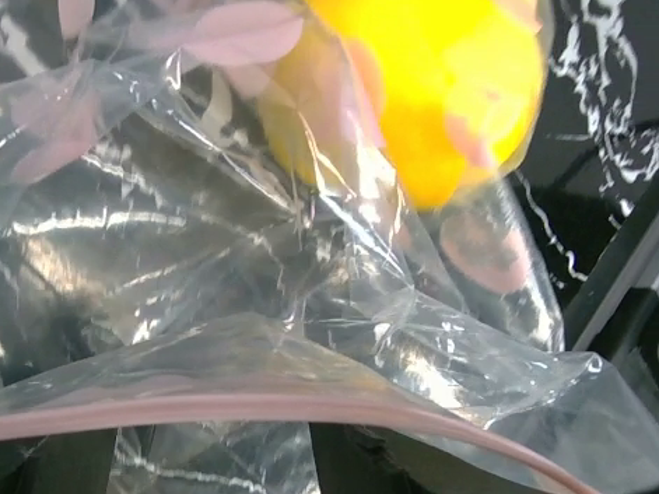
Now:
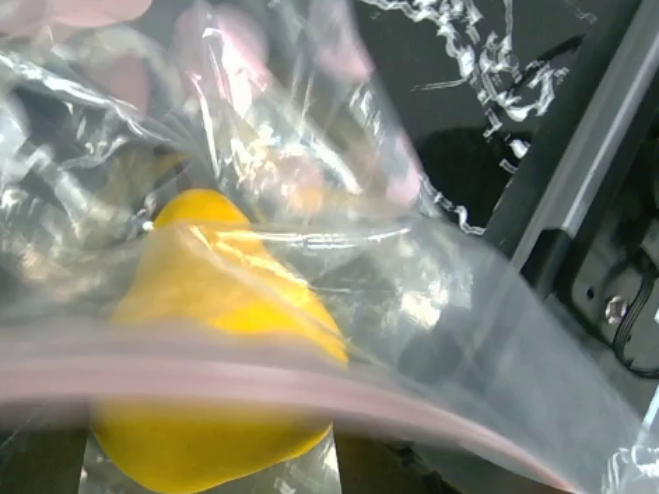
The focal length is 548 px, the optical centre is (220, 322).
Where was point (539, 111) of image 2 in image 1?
[646, 176]
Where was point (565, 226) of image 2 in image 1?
[655, 286]
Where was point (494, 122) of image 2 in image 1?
[609, 179]
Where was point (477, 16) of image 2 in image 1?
[608, 81]
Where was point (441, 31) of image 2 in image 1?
[577, 89]
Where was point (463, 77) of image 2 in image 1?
[590, 134]
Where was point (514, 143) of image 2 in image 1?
[622, 201]
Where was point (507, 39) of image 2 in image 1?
[628, 106]
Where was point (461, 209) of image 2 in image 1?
[570, 254]
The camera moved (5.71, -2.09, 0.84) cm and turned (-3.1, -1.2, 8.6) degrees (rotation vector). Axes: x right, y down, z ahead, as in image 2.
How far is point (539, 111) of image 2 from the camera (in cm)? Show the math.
Match in image 1: (646, 176)
Lens distortion: too large to triangulate
Estimated depth: about 26.0 cm
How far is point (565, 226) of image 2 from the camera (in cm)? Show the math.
Match in image 1: (655, 286)
Lens distortion: too large to triangulate
Estimated depth: about 27.4 cm
